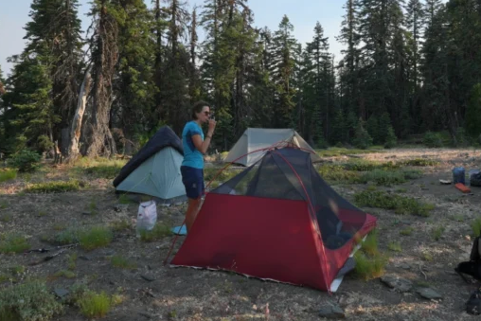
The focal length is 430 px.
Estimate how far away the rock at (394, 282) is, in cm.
568.0
